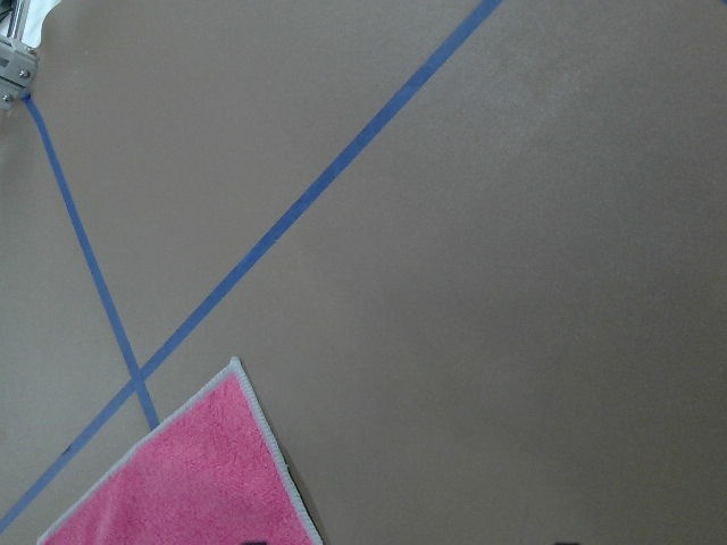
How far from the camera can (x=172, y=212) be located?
0.391 m

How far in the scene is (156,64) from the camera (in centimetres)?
43.5

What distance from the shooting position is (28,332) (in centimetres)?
46.3

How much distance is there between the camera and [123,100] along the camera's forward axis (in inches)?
17.80

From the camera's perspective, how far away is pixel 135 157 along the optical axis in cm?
42.7

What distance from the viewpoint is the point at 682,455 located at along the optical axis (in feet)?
0.667

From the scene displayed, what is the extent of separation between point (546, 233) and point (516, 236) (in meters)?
0.014

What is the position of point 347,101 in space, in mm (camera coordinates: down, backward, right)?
(-104, -322, -10)

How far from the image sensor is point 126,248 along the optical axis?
1.351ft

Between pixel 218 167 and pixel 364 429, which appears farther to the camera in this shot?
pixel 218 167

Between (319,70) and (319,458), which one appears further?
(319,70)

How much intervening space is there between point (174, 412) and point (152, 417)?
0.083 ft

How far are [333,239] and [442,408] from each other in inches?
4.55

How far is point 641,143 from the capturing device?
0.231 metres

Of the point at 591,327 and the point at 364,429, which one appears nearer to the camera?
the point at 591,327

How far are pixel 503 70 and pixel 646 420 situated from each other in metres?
0.180

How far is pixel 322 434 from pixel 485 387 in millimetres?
98

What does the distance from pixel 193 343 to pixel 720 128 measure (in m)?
0.316

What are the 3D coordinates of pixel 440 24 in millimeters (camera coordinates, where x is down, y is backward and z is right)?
(-140, -297, 43)

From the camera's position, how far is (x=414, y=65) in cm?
30.1

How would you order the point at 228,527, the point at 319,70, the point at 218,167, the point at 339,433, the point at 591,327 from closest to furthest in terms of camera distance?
the point at 591,327 → the point at 339,433 → the point at 228,527 → the point at 319,70 → the point at 218,167

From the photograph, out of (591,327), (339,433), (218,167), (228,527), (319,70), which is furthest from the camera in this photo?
(218,167)

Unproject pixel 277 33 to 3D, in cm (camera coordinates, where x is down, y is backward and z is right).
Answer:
(-16.6, -36.6, -6.0)
